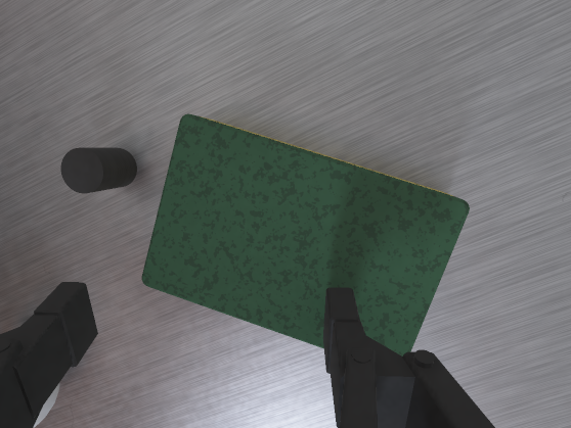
depth at the surface at [182, 165] ... 13.3 centimetres
the sponge at [297, 235] z-depth ... 13.2 centimetres
the surface at [261, 149] distance from viewpoint ... 12.8 centimetres
3D dist the cylinder at [97, 169] to the sponge at [297, 235] ... 7.5 centimetres
the cylinder at [97, 169] vs the surface at [67, 405] closest ... the cylinder at [97, 169]
